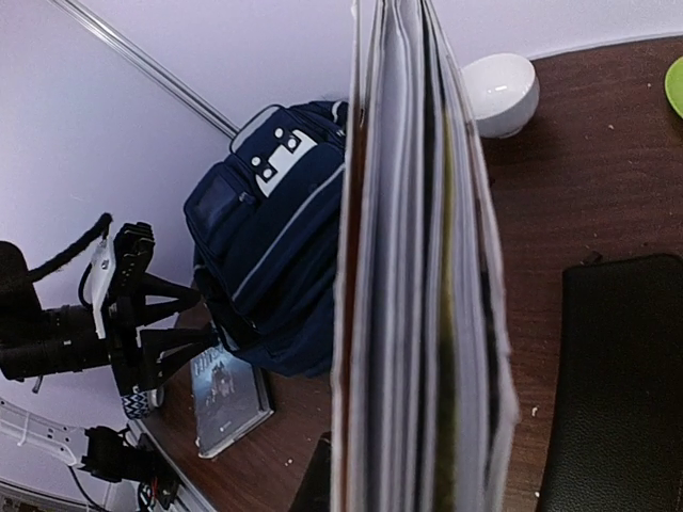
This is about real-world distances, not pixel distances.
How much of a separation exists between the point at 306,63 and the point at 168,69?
387 millimetres

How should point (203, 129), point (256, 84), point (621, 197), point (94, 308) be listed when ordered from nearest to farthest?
1. point (94, 308)
2. point (621, 197)
3. point (256, 84)
4. point (203, 129)

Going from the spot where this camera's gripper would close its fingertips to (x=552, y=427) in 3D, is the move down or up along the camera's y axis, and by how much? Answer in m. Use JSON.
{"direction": "down", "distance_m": 0.071}

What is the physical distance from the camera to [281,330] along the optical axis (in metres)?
0.373

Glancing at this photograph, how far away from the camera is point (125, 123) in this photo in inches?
27.01

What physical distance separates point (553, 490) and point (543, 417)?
0.063m

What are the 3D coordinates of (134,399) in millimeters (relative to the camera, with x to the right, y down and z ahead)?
(-379, 260, 535)

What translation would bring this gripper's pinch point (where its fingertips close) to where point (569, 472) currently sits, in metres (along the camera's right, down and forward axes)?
(0.147, 0.092, 0.088)

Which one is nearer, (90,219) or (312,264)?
(312,264)

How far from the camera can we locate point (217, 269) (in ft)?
1.757

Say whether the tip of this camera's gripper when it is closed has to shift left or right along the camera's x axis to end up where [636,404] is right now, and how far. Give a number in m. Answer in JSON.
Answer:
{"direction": "right", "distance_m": 0.187}

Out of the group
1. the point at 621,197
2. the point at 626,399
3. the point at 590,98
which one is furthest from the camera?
the point at 590,98

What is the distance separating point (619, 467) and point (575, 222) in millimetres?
217

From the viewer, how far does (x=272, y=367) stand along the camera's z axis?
37.8cm

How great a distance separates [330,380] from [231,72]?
656mm

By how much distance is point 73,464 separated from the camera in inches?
15.12

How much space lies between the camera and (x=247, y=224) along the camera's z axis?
0.513 meters

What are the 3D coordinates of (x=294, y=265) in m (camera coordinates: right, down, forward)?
(-0.060, 0.013, 0.407)

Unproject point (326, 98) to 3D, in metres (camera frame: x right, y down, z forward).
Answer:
(-0.042, -0.314, 0.687)

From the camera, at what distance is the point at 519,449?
232 mm

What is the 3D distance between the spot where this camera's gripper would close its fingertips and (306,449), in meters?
0.313

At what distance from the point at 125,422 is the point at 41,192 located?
0.539 metres

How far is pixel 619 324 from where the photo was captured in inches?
7.98

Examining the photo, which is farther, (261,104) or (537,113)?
(261,104)

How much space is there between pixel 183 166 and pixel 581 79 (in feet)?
2.698

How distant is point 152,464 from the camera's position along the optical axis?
501 mm

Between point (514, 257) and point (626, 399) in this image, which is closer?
point (626, 399)
